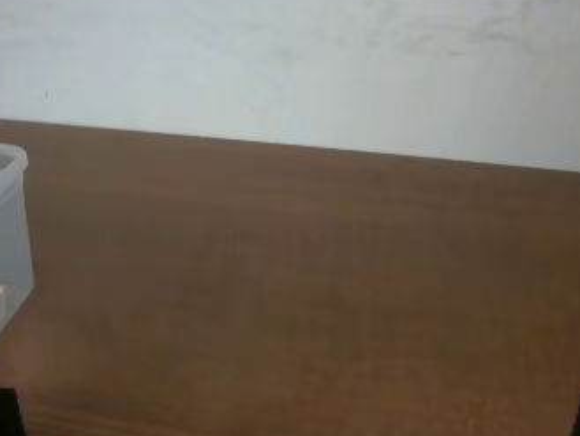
Estimate the camera's range to the spot at (542, 279). I need it in inches.
17.1in

what's the real distance the spot at (152, 327) to the spot at (57, 330)
I need it in inches.
2.3in

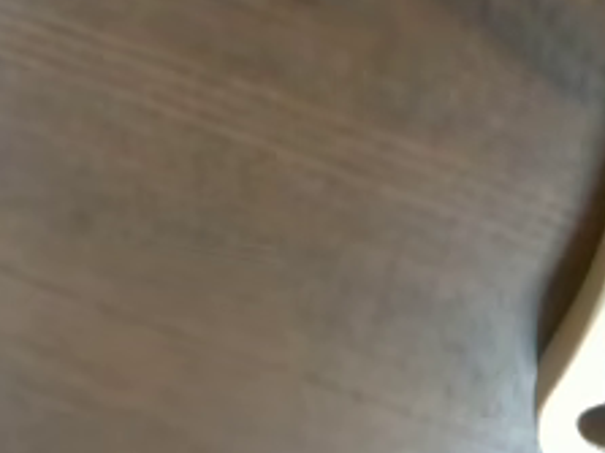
Estimate the camera's range to the spot at (549, 12). I need it in inches.
5.1in

what's the real distance the spot at (497, 193) to the spot at (39, 324)
I need it in inches.
3.8in

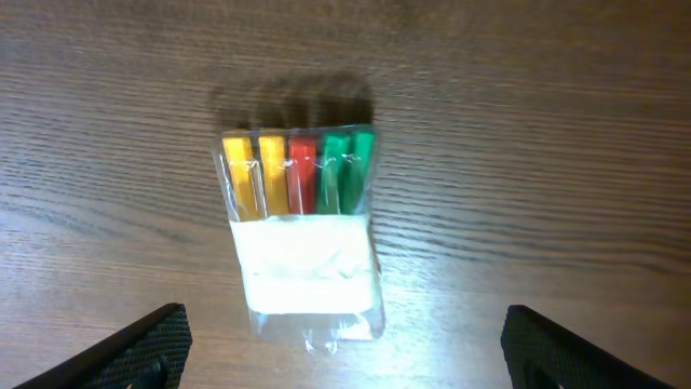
Estimate the camera's range to the spot at (81, 23). I need it in inches.
5.5in

what's the real distance the spot at (278, 125) to the spot at (233, 122)
I need it in inches.
0.8in

